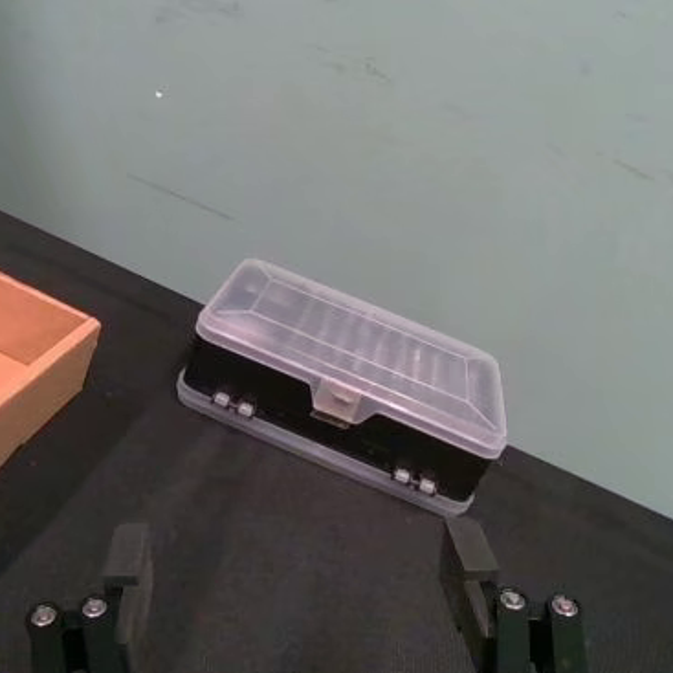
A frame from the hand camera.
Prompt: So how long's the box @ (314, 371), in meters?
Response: ~0.150 meters

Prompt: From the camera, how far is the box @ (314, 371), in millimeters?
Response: ~336 millimeters

